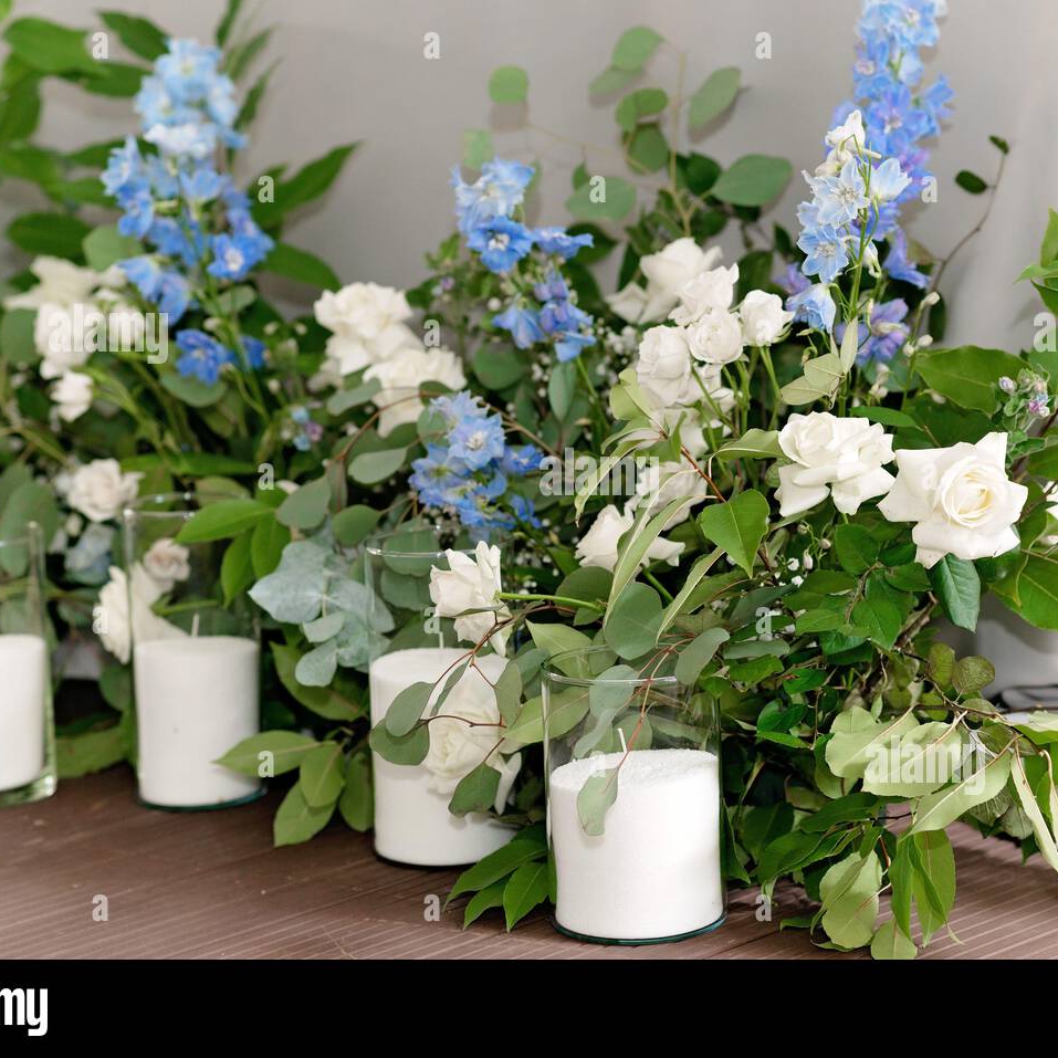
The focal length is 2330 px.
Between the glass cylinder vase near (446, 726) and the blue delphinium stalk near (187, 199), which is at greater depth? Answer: blue delphinium stalk
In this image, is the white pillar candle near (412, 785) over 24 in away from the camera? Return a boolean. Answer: True
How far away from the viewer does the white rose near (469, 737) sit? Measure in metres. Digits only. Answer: 1.369
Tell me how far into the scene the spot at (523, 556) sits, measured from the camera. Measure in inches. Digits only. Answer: 59.0
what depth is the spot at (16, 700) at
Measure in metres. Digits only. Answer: 1.560
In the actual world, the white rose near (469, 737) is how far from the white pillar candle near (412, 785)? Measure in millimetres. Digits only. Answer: 63
